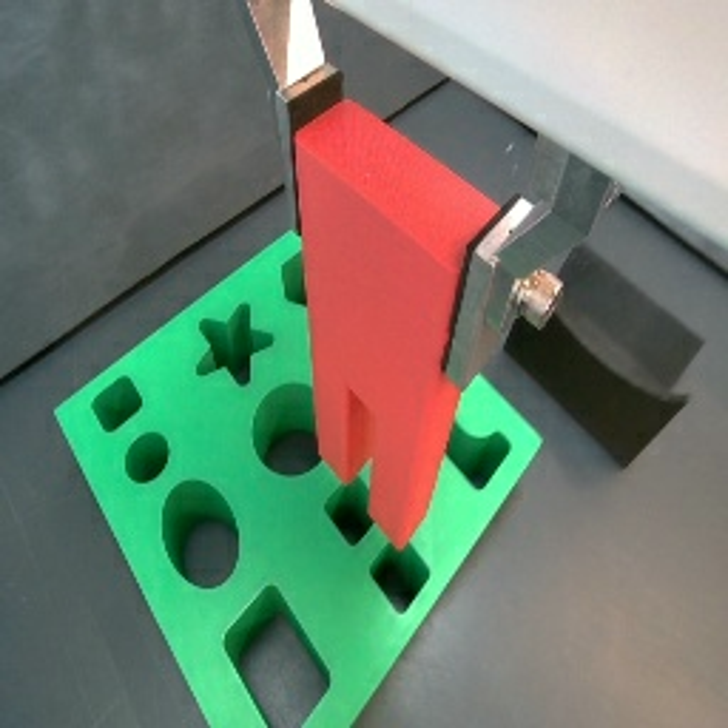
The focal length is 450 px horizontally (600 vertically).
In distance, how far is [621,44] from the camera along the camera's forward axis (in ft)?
0.20

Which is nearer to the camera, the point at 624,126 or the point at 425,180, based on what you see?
the point at 624,126

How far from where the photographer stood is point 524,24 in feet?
0.22

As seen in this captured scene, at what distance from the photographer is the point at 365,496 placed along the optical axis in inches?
11.44

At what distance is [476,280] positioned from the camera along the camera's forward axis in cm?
10.9

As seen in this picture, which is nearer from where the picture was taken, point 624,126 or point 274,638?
point 624,126

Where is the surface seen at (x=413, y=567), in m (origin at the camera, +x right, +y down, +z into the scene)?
(0.036, 0.093, 0.275)

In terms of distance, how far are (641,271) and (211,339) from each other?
1.370 ft

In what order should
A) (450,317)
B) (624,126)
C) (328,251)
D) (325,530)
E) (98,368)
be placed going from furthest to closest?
(98,368), (325,530), (328,251), (450,317), (624,126)

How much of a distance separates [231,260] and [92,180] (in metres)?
0.12

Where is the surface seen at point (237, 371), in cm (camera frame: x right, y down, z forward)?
(-9.6, 0.2, 36.4)

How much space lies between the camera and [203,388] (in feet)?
0.99

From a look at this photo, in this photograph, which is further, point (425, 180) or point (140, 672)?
point (140, 672)

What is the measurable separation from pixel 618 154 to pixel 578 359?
0.999 ft

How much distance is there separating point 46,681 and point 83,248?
0.25m

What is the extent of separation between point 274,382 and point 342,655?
138 millimetres

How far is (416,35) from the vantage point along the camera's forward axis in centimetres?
7.9

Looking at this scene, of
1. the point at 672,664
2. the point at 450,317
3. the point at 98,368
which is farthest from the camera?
the point at 98,368

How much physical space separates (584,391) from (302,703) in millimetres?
264

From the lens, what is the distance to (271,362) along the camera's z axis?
1.028 ft

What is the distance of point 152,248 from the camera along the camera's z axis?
403 mm

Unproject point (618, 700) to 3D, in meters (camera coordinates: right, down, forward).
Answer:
(0.164, 0.156, 0.275)

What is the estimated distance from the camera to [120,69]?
0.37 meters
